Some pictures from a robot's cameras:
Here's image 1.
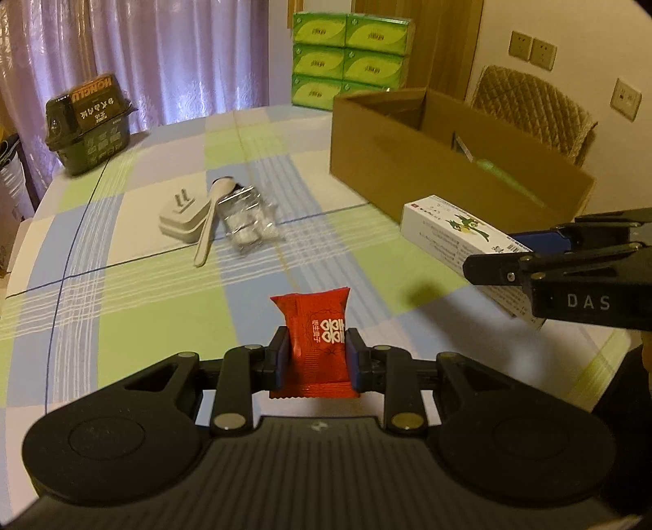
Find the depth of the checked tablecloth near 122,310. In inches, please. ~10.7 in.
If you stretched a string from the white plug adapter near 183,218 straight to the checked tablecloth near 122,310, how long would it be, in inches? ~5.1 in.
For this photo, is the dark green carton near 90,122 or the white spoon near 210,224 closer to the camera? The white spoon.
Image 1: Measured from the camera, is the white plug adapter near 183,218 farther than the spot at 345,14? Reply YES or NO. NO.
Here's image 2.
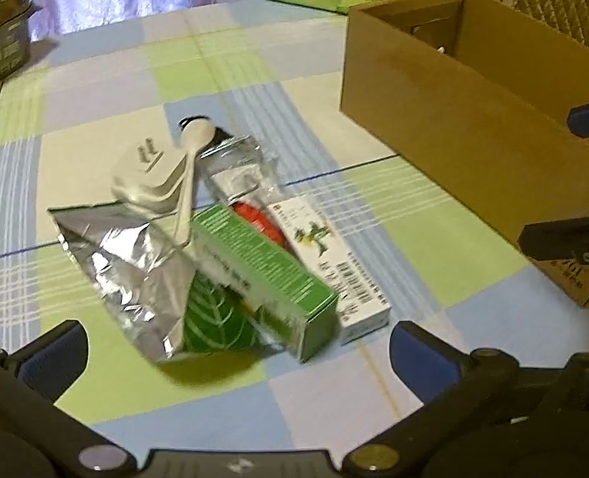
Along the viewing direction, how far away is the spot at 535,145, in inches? ~12.8 in.
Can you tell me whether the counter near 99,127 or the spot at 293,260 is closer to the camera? The spot at 293,260.
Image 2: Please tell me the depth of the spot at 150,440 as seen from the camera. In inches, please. ~10.4 in.
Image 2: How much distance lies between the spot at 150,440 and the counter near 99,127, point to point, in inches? ~13.8 in.
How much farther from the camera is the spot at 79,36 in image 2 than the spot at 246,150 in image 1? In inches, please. 4.2 in.
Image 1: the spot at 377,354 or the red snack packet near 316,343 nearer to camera The spot at 377,354.
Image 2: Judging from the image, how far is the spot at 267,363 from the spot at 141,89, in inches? ~15.1 in.
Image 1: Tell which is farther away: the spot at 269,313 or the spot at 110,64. The spot at 110,64.
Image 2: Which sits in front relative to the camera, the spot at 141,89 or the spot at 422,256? The spot at 422,256.
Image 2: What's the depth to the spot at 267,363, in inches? ~12.2 in.
